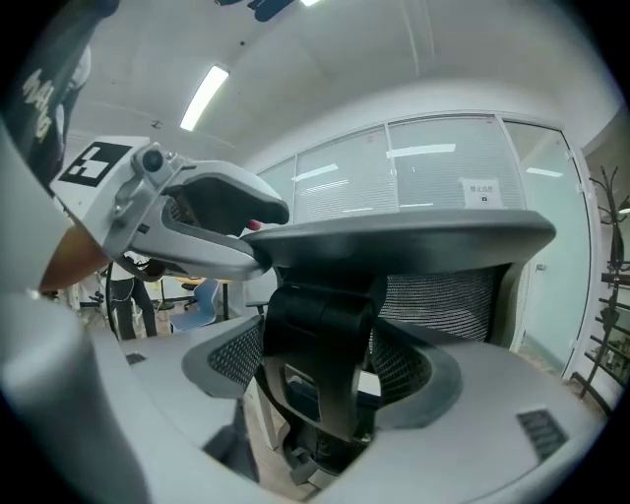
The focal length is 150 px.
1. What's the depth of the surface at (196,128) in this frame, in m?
about 1.91 m
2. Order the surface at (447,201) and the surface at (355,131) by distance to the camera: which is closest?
the surface at (447,201)
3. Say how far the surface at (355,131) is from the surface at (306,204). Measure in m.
about 0.91 m
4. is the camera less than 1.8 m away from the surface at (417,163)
yes
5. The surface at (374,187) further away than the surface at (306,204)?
no
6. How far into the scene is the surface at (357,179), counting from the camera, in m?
about 1.26 m
